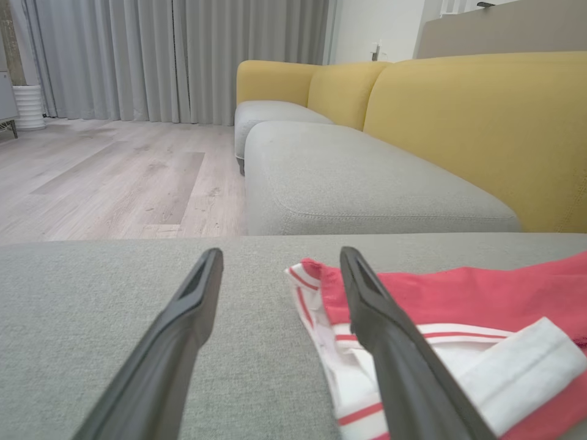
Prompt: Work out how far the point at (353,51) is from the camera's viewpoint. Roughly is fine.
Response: 2.5 m from the camera.

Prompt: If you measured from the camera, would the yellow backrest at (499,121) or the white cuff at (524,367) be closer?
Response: The white cuff is closer to the camera.

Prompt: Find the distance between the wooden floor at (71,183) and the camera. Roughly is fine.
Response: Looks like 1.4 m.

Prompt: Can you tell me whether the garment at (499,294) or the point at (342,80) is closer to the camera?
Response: Going with the garment at (499,294).

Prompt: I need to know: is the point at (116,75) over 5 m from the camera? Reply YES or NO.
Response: NO

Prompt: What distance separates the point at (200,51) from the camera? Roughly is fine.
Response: 3.1 m.

